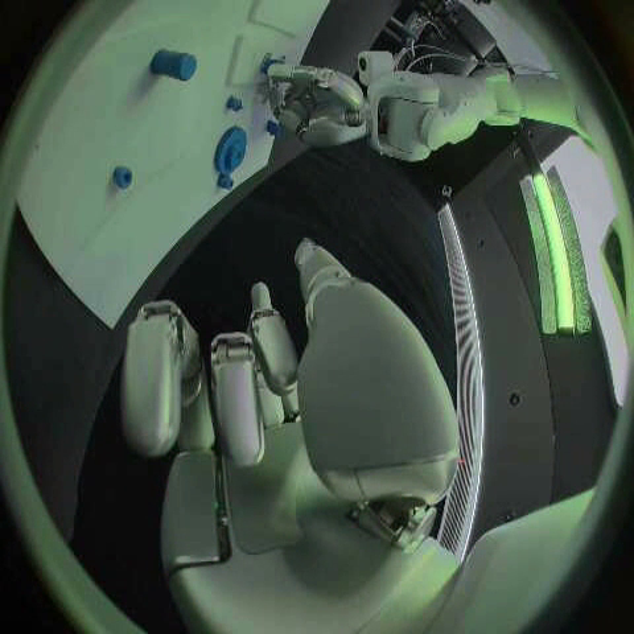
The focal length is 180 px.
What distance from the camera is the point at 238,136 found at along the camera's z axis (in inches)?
7.49

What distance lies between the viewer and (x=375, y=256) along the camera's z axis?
1.020m

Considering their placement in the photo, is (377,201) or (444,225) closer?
(377,201)

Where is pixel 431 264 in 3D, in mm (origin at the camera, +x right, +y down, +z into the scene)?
(1110, -383, 1411)

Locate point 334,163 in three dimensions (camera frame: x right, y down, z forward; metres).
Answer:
(0.172, -0.915, 1.137)

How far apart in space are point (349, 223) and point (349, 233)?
0.063 m

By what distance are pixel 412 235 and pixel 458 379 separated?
1.064 meters

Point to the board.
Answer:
(94, 198)

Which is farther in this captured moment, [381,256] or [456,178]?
[456,178]

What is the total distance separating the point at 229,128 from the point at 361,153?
1778 mm

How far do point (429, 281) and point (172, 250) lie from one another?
5.355ft

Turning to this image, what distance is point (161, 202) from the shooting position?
5.80 inches

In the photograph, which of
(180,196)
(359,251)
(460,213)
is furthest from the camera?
(460,213)

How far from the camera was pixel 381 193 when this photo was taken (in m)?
1.339

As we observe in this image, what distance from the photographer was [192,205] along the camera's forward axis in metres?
0.207

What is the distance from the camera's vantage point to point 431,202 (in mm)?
2146

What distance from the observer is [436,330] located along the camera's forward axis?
115.3 cm

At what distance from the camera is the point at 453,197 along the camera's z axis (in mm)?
1907
